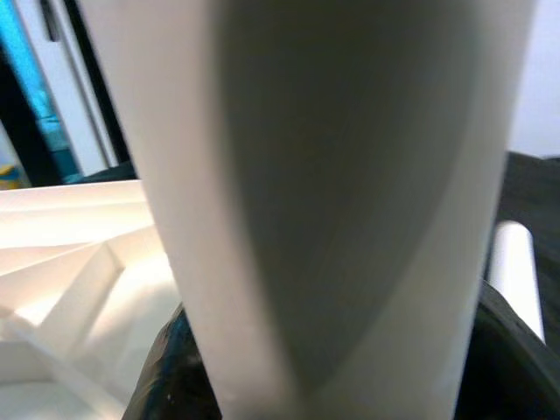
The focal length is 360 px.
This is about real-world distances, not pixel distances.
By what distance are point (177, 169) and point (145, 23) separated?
0.062ft

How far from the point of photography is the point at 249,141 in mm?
45

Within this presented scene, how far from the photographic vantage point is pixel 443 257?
5.6cm

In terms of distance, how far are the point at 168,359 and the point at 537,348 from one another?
6.4cm

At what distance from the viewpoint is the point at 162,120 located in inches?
1.94

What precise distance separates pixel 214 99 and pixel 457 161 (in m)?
0.035

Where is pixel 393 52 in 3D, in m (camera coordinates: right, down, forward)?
(0.013, -0.018, 0.042)

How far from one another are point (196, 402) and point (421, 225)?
0.047 meters

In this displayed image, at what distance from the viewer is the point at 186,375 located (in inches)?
2.40

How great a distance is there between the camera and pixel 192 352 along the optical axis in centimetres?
6.3

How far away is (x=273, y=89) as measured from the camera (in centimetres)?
4.2

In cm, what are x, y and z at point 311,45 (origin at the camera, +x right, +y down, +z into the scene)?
(0.4, -1.8, 4.1)

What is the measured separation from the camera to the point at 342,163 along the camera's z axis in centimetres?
4.5

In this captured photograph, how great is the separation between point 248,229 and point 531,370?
5.2cm

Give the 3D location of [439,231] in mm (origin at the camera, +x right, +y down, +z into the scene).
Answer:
(24, 4, 54)

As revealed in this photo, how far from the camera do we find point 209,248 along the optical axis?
0.177ft

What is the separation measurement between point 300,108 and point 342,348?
38mm

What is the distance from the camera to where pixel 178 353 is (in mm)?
63
